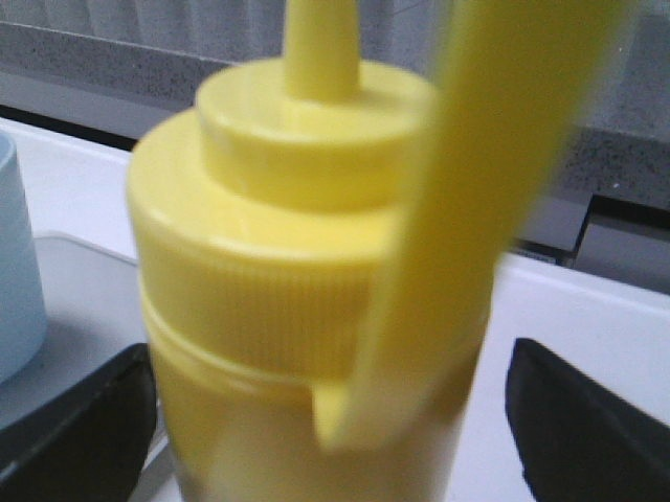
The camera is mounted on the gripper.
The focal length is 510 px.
1. Current distance from fingertips to the cup at pixel column 22, row 302?
[A] 3.3 in [B] 5.5 in
B
